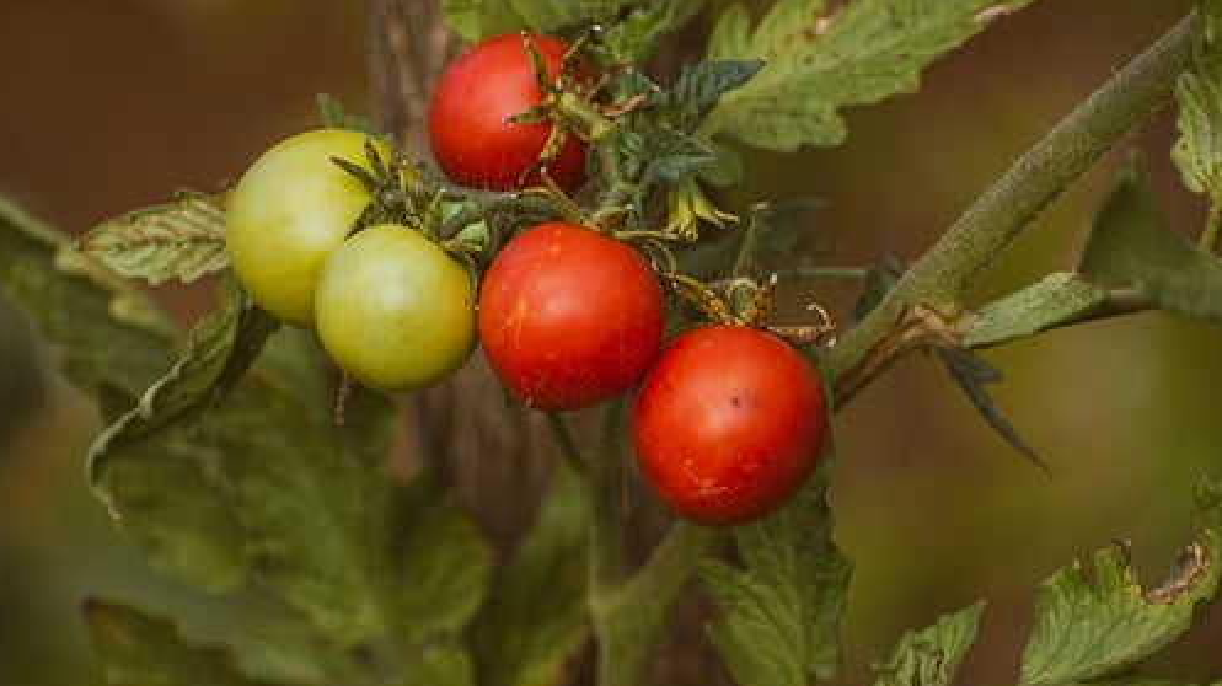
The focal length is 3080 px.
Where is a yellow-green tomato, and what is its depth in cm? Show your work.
Pixel: (296, 217)
Edge pixels: (256, 301), (335, 129)
Apparent size = √((335 − 256)² + (301 − 129)²) = 189 px
True size ≈ 2.6 cm
Distance from the camera = focal length × true size ÷ apparent size = 3080 × 2.6 ÷ 189 = 42.4 cm
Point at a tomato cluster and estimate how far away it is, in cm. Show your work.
Pixel: (527, 291)
Edge pixels: (271, 148), (817, 463)
Apparent size = √((817 − 271)² + (463 − 148)²) = 630 px
True size ≈ 8.7 cm
Distance from the camera = focal length × true size ÷ apparent size = 3080 × 8.7 ÷ 630 = 42.5 cm
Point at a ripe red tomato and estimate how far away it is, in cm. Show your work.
Pixel: (729, 424)
Edge pixels: (677, 512), (780, 340)
Apparent size = √((780 − 677)² + (512 − 340)²) = 200 px
True size ≈ 2.8 cm
Distance from the camera = focal length × true size ÷ apparent size = 3080 × 2.8 ÷ 200 = 43.1 cm
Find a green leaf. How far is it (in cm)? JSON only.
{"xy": [851, 50], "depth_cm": 47.3}
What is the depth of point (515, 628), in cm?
53.7
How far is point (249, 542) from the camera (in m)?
0.52
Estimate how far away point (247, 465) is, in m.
0.52
